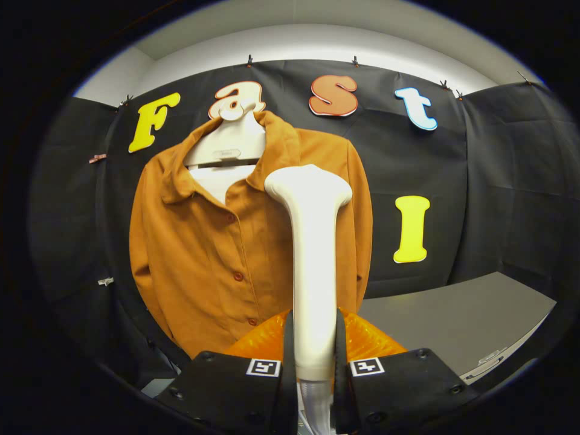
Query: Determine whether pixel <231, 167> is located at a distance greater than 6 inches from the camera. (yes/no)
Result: Yes
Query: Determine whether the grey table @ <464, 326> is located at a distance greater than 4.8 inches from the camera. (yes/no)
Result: Yes
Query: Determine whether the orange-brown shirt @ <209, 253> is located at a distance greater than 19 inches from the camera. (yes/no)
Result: No
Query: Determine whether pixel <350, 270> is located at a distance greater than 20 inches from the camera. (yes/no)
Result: No
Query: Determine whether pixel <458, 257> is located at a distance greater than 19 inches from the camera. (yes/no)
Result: Yes
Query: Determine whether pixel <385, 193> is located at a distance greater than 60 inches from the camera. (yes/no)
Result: No
